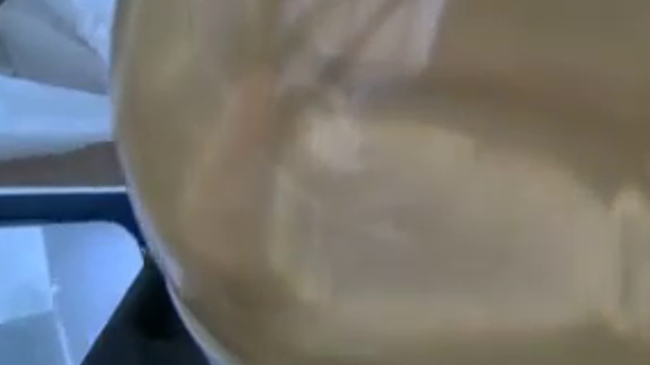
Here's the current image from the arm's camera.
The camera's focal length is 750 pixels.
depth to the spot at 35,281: 26.5 cm.
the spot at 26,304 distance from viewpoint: 25.9 cm.
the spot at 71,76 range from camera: 37.4 cm.
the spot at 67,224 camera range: 28.3 cm.
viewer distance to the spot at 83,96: 29.3 cm.
